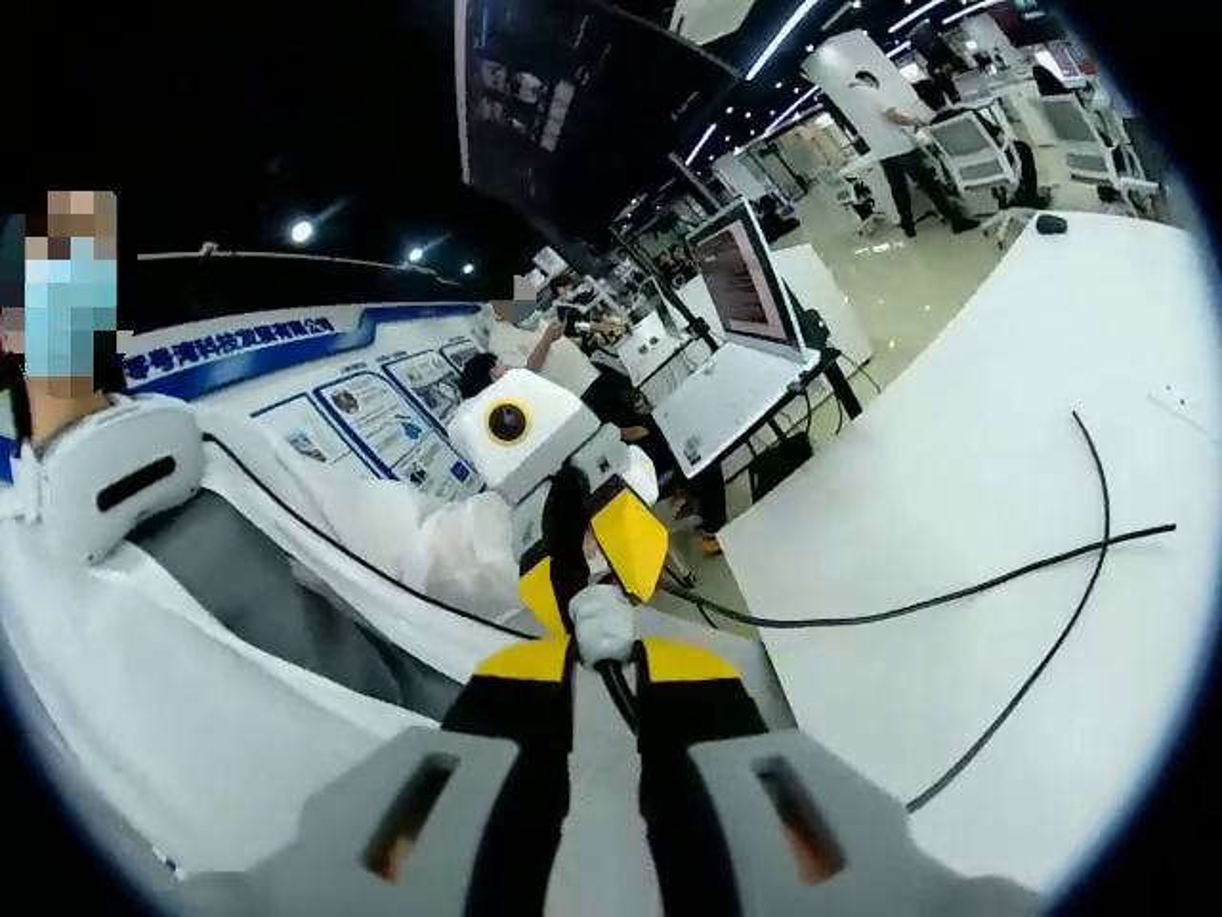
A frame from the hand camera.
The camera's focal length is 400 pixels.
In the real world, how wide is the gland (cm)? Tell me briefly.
Probably around 1.9cm.

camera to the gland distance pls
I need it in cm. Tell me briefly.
Roughly 11.9cm from the viewpoint.

